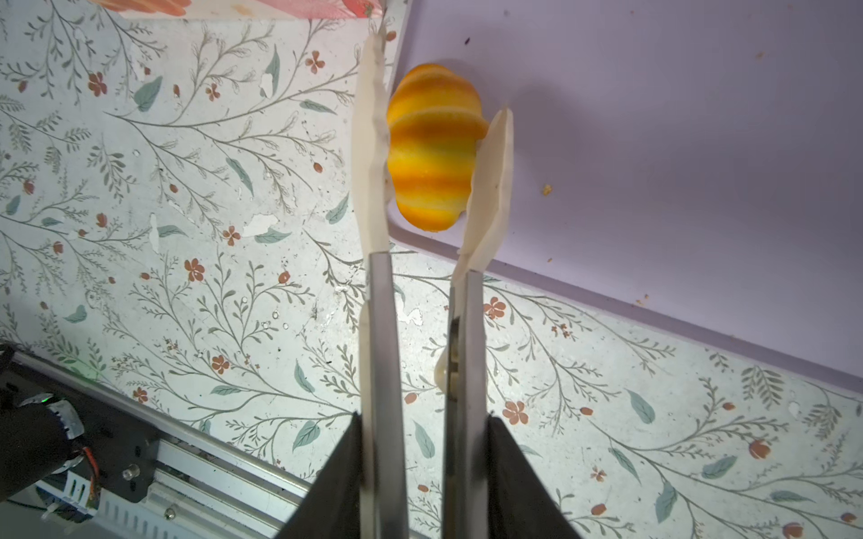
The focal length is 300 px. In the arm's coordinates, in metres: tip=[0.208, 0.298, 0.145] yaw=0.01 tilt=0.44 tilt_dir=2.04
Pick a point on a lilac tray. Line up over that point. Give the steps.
Lilac tray: at (654, 140)
Spot straight below the gripper: (425, 434)
Offset right in the picture ~ 0.117 m
Offset up in the picture ~ 0.113 m
Picture right, in the arm's axes = (cos(yaw), sin(yaw)) = (cos(0.01), sin(0.01)) = (1.000, 0.010)
Picture up, in the arm's axes = (-sin(yaw), cos(yaw)) = (-0.010, 1.000)
Move = offset right * picture right + offset up * picture up = 0.117 * (1.000, 0.010) + 0.113 * (-0.010, 1.000) = (0.116, 0.114) m
New position = tip + move = (0.208, 0.298) + (0.116, 0.114) = (0.324, 0.412) m
Length of the move = sqrt(0.116**2 + 0.114**2) = 0.163 m
Lined up already (within 0.02 m)? 0.163 >= 0.02, so no
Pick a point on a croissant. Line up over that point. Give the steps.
Croissant: at (434, 158)
Spot straight below the gripper: (425, 434)
Offset right in the picture ~ -0.010 m (measured in the arm's xy plane; from this camera angle, the point appears right of the landing spot)
Offset up in the picture ~ 0.098 m
Picture right, in the arm's axes = (cos(yaw), sin(yaw)) = (cos(0.01), sin(0.01)) = (1.000, 0.010)
Picture up, in the arm's axes = (-sin(yaw), cos(yaw)) = (-0.010, 1.000)
Move = offset right * picture right + offset up * picture up = -0.010 * (1.000, 0.010) + 0.098 * (-0.010, 1.000) = (-0.011, 0.098) m
New position = tip + move = (0.208, 0.298) + (-0.011, 0.098) = (0.197, 0.396) m
Length of the move = sqrt((-0.011)**2 + 0.098**2) = 0.099 m
Lined up already (within 0.02 m)? 0.099 >= 0.02, so no
